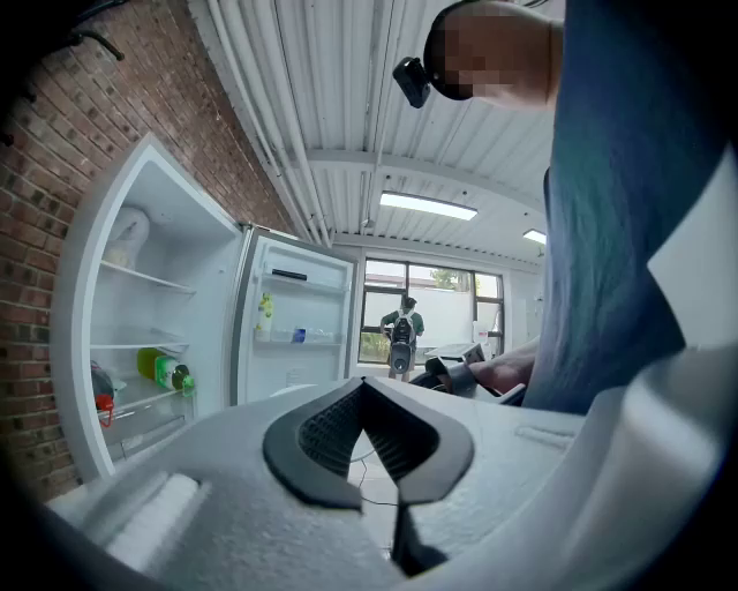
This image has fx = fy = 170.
Operator: What's the depth to the spot at x=499, y=217? Reply in plain English.
Robot: The picture puts the spot at x=499, y=217 at a depth of 2.30 m.
Operator: Quick one: depth of the spot at x=447, y=144? Reply in plain English.
Robot: From the lens, the spot at x=447, y=144 is about 1.33 m away.
Operator: Camera distance of the spot at x=355, y=195? Reply in plain English.
Robot: The distance from the camera to the spot at x=355, y=195 is 2.25 m.
Operator: I need to know: is the spot at x=236, y=361 nearer the camera than the spot at x=443, y=142 is? True or false?
Robot: True
Operator: Check: the spot at x=243, y=364 nearer than 0.23 m to camera? True or false?
Robot: False
Operator: Report the point-to-point distance between the spot at x=447, y=144 and the spot at x=243, y=364. Reply in plain English.
Robot: The segment joining the spot at x=447, y=144 and the spot at x=243, y=364 has a length of 2.28 m.
